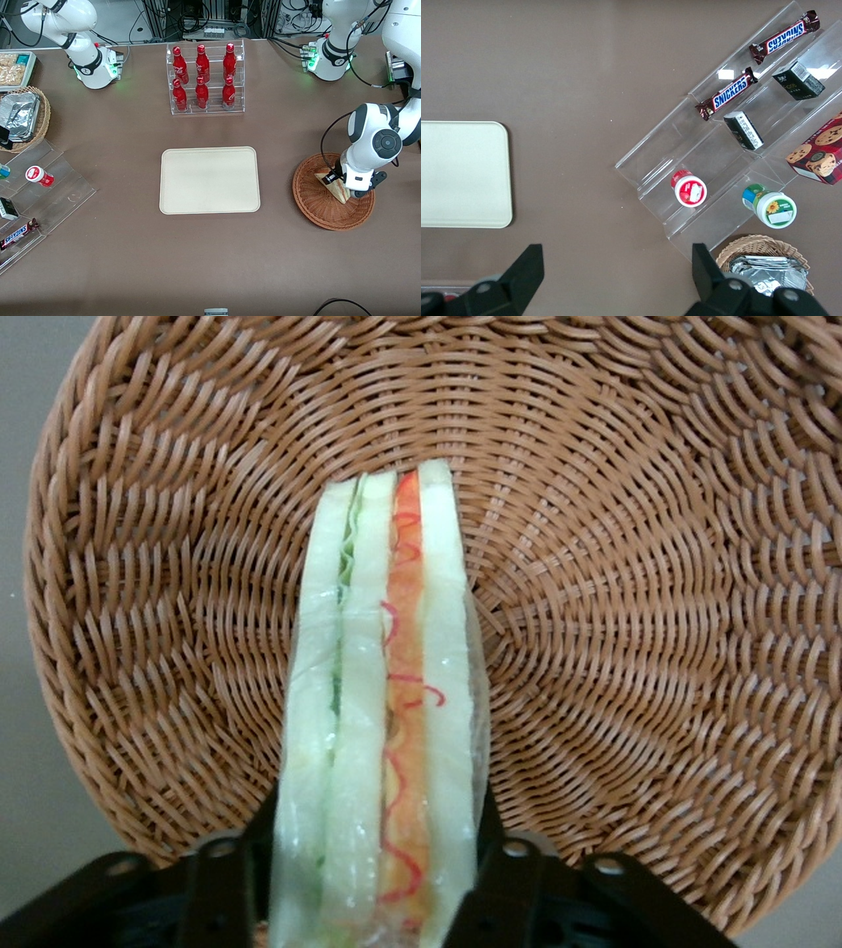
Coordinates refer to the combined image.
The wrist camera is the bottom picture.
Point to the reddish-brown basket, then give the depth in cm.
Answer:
[631,646], 20.0 cm

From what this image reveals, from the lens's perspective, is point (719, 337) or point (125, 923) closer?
point (125, 923)

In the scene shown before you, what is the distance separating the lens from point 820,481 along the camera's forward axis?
0.159 metres

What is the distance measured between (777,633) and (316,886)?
0.179 metres

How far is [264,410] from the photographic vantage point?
191mm

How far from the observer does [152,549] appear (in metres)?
0.195

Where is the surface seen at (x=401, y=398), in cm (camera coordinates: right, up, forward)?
(-0.9, 8.9, 18.8)

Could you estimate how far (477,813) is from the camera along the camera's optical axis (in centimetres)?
12.4

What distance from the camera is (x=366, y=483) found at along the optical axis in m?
0.176

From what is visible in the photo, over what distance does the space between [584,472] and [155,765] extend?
7.94 inches

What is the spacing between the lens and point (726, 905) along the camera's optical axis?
180 mm

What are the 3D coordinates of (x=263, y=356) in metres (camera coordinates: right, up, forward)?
(-0.056, 0.098, 0.176)

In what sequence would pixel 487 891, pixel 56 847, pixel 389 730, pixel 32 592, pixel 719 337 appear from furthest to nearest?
pixel 56 847 → pixel 32 592 → pixel 719 337 → pixel 389 730 → pixel 487 891

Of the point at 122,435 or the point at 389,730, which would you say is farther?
the point at 122,435

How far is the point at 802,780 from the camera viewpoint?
175 mm

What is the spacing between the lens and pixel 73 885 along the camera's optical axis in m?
0.102

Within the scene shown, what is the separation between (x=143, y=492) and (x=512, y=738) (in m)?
0.171

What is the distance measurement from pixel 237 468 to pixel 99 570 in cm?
6.3
